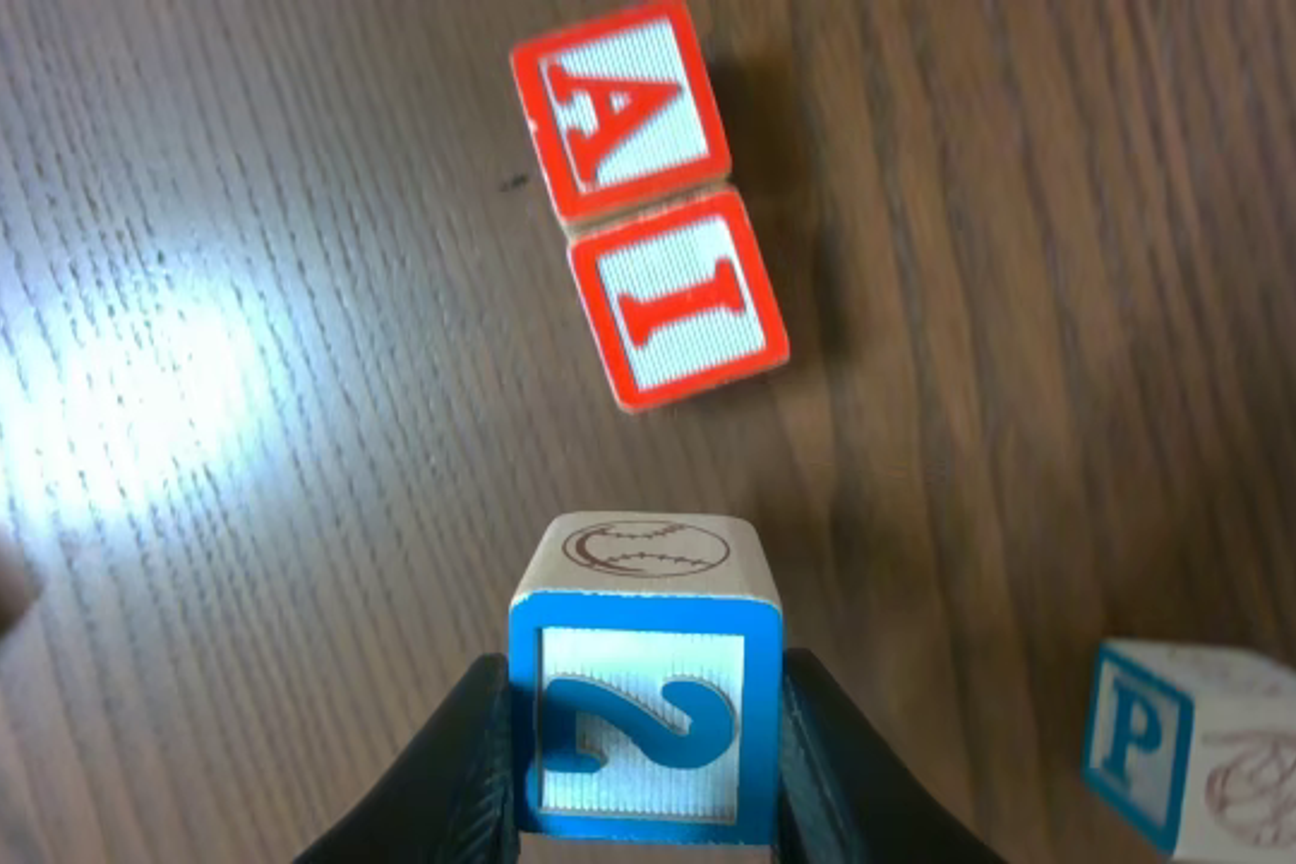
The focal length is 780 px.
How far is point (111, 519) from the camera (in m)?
0.16
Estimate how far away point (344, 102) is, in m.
0.15
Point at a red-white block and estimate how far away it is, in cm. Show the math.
Location: (678, 301)
Edges: (649, 212), (707, 387)
Size in pixels = √((707 − 649)² + (387 − 212)²) = 184 px
Actual size ≈ 2.9 cm
Depth = focal length × actual size / size in pixels = 780 × 2.9 / 184 = 12.3 cm
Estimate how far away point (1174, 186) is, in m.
0.15
